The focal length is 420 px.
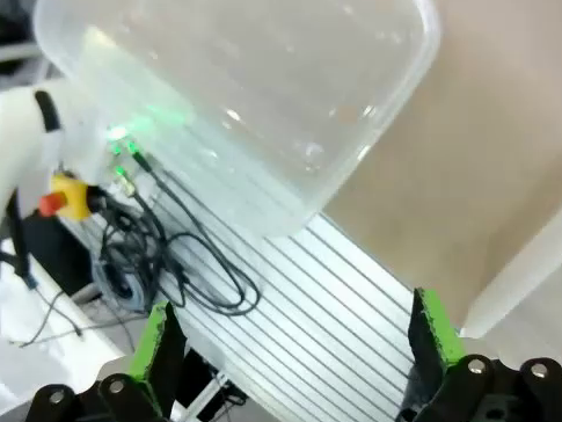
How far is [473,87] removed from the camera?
11.60 inches

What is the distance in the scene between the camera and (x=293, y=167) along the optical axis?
0.39 meters

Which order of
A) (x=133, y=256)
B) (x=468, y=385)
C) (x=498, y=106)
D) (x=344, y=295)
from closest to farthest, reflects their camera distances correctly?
1. (x=468, y=385)
2. (x=498, y=106)
3. (x=344, y=295)
4. (x=133, y=256)

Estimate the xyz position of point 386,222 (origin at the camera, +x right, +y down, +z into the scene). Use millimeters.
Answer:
(94, 10, 367)

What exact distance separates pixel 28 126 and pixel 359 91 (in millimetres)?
365

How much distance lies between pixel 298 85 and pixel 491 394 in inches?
12.28

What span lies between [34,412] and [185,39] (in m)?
0.37

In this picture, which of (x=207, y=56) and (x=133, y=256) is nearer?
(x=207, y=56)

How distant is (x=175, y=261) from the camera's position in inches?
26.98

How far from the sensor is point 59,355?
780 mm

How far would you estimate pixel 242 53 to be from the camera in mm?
365

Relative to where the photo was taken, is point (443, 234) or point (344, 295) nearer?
point (443, 234)

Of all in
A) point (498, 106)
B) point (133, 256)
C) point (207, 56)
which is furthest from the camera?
point (133, 256)

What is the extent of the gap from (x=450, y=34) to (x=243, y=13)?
18.1 centimetres

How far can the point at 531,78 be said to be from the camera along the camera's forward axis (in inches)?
10.69

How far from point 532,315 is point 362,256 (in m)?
0.25

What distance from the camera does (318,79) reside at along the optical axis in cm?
34.6

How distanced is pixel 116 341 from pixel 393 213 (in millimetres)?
630

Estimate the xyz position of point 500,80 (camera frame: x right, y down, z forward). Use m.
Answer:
(0.169, -0.100, 0.283)

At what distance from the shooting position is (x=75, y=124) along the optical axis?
0.49 meters

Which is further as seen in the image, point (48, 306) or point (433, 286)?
point (48, 306)

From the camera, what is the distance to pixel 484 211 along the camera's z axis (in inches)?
12.78

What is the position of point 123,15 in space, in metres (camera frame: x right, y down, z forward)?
(-0.173, -0.213, 0.404)
